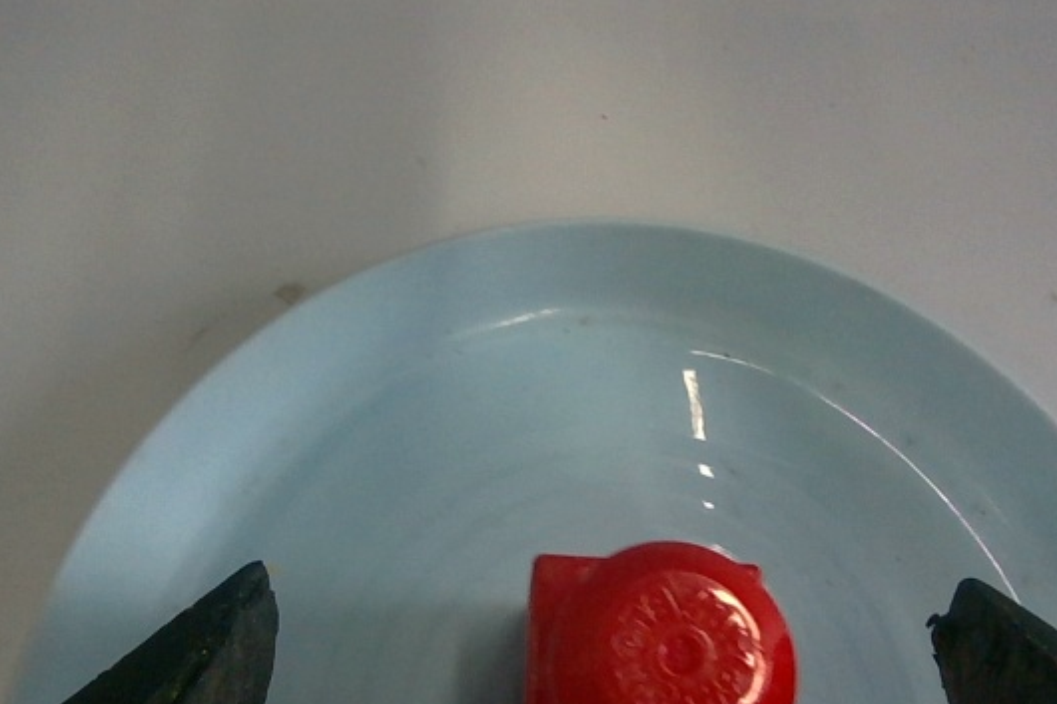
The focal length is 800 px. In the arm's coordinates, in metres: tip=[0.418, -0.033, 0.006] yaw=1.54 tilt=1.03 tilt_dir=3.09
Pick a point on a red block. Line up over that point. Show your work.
Red block: at (663, 679)
Spot straight below the gripper: (610, 593)
Gap right in the image ≈ 0.003 m
Gap up in the image ≈ -0.013 m
Image right, in the arm's axes = (cos(yaw), sin(yaw)) = (cos(1.54), sin(1.54)) = (0.031, 1.000)
Image up, in the arm's axes = (-sin(yaw), cos(yaw)) = (-1.000, 0.031)
Move = gap right × image right + gap up × image up = 0.003 × (0.031, 1.000) + (-0.013) × (-1.000, 0.031) = (0.013, 0.003) m
Goal = tip + move = (0.418, -0.033) + (0.013, 0.003) = (0.431, -0.030) m
Length of the move = √(0.013² + 0.003²) = 0.013 m
Lined up before moving (within 0.02 m)? 0.013 < 0.02, so yes
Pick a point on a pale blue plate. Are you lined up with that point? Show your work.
Pale blue plate: at (385, 439)
Spot straight below the gripper: (610, 593)
Gap right in the image ≈ -0.037 m
Gap up in the image ≈ 0.039 m
Image right, in the arm's axes = (cos(yaw), sin(yaw)) = (cos(1.54), sin(1.54)) = (0.031, 1.000)
Image up, in the arm's axes = (-sin(yaw), cos(yaw)) = (-1.000, 0.031)
Move = gap right × image right + gap up × image up = -0.037 × (0.031, 1.000) + 0.039 × (-1.000, 0.031) = (-0.040, -0.036) m
Goal = tip + move = (0.418, -0.033) + (-0.040, -0.036) = (0.378, -0.069) m
Length of the move = √((-0.040)² + (-0.036)²) = 0.054 m
Lined up (within 0.02 m)? 0.054 ≥ 0.02, so no
